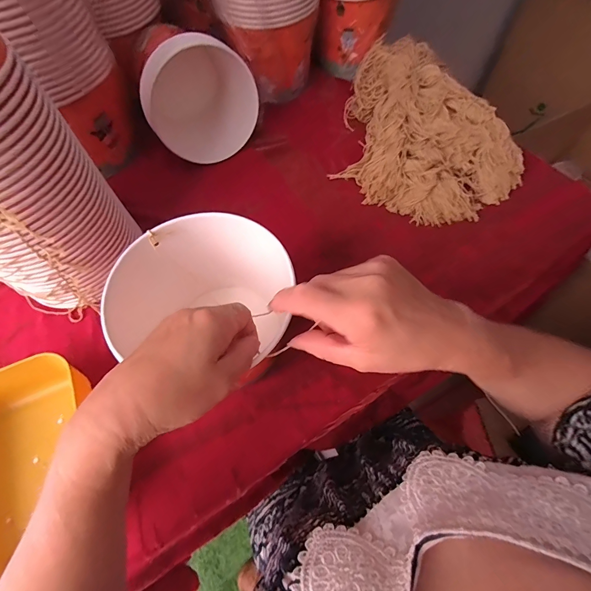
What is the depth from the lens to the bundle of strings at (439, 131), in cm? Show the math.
Opposite edges: (361, 61), (507, 199)
Physical size across the view ≈ 31.8 cm
Size in pixels = √((507 - 361)² + (199 - 61)²) = 201 px
Focal length ≈ 330 px
Distance from the camera = focal length · physical size / size in pixels = 330 · 31.8 / 201 = 52.2 cm
